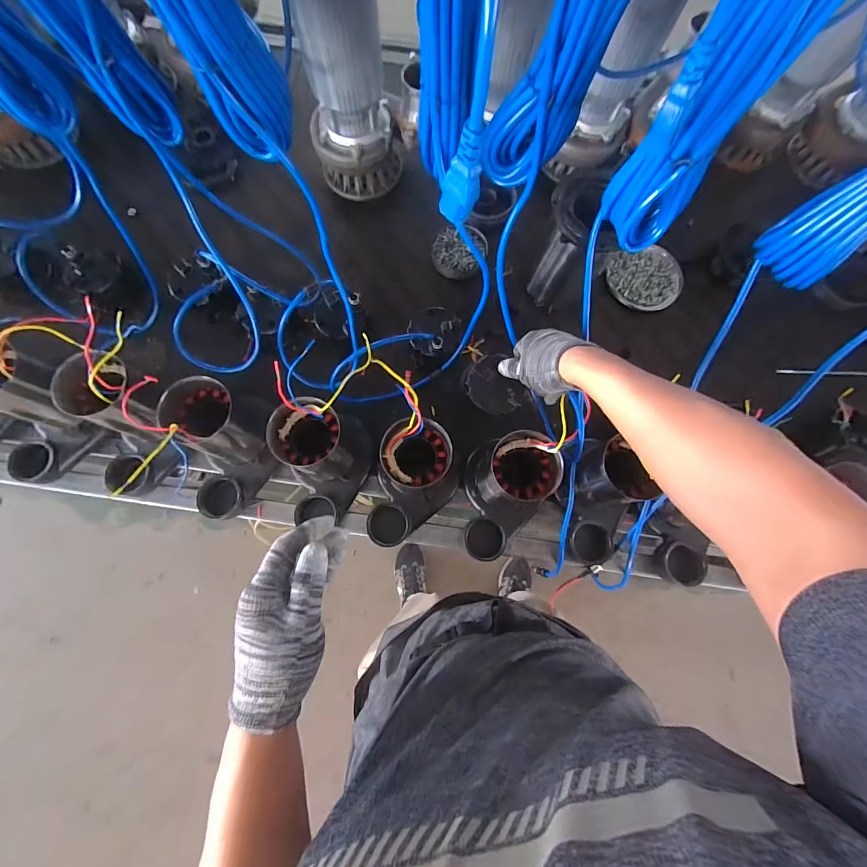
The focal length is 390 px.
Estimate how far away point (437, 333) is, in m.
0.633
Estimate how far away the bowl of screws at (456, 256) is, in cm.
74.5
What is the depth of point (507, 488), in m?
0.504
